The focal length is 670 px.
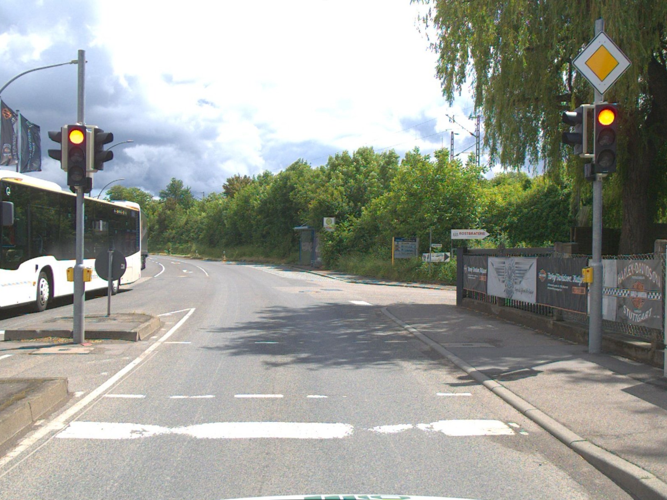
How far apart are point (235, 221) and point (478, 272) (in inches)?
2547

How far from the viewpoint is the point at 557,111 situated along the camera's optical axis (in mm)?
19409

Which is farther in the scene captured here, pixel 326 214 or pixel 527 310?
pixel 326 214

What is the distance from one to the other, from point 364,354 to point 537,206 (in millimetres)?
29030

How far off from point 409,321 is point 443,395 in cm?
639

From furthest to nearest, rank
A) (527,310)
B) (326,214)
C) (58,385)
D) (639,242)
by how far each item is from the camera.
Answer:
(326,214) → (639,242) → (527,310) → (58,385)

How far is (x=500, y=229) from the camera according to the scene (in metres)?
37.1

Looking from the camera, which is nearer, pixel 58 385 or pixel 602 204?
pixel 58 385

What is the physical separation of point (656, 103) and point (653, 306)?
13.0 metres

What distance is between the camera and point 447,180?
3616 centimetres

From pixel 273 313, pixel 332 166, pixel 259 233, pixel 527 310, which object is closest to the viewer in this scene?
pixel 527 310

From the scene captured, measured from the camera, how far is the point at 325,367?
8574 mm

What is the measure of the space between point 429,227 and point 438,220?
1198 millimetres

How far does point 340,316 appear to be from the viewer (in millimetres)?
14554

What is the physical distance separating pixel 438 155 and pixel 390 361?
95.1ft

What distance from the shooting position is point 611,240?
2216cm

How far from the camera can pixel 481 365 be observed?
844 centimetres

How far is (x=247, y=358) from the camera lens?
9168 millimetres

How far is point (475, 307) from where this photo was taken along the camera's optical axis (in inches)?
634

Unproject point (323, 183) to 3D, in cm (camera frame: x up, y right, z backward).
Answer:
(470, -75, -5006)

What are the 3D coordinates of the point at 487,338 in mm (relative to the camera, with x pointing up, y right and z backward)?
(-1357, 2484, -10905)

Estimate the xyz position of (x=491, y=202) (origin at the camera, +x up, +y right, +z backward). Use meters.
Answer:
(2.53, 8.90, -38.00)

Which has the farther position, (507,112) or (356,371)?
(507,112)
